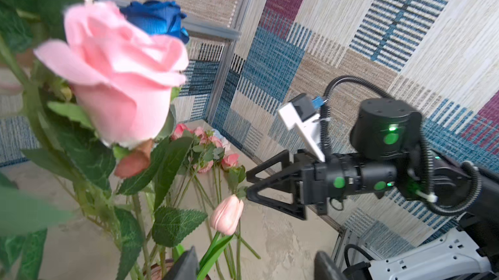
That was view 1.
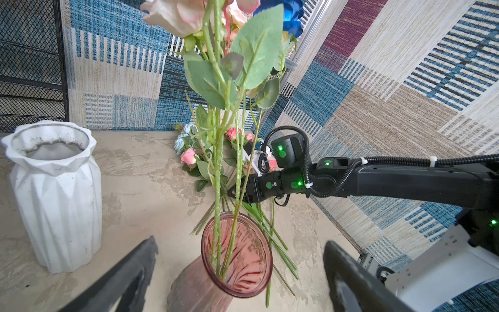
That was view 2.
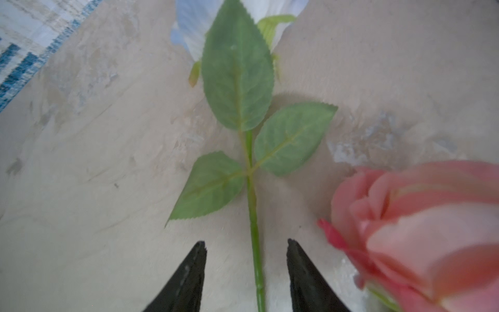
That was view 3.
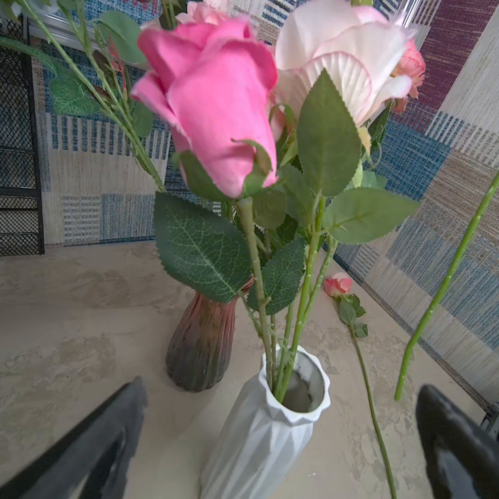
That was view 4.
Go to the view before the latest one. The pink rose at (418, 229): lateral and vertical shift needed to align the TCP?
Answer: 2 inches right, 2 inches up
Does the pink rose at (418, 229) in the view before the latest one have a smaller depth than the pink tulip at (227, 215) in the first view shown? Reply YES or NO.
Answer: YES
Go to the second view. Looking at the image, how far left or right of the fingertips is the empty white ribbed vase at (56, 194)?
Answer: 8 inches left
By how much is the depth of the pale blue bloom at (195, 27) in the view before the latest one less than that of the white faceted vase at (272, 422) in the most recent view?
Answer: 6 inches
